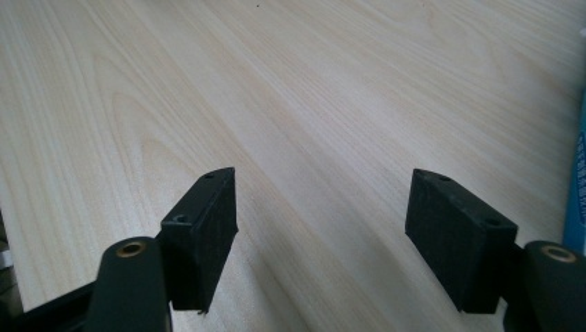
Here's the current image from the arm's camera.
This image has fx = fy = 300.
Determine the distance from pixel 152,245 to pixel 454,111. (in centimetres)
The distance is about 14.4 cm.
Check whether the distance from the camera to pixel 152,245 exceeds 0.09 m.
No
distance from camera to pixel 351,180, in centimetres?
13.2 cm or so.
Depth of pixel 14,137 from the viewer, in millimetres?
That's 158 mm.
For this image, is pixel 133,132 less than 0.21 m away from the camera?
Yes
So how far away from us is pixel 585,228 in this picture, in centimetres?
Pixel 585,228 sits about 10.4 cm away.
